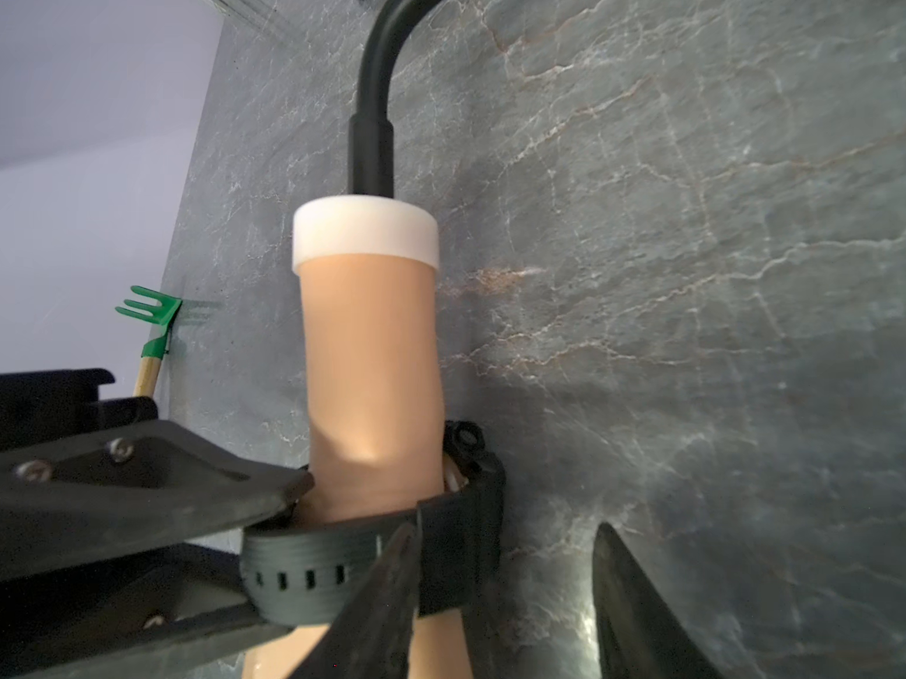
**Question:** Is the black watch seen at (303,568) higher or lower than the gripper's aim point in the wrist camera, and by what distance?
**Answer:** Down by 3mm.

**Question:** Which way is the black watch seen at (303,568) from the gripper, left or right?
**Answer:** Left.

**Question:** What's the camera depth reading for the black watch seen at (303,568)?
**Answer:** Approx. 94mm.

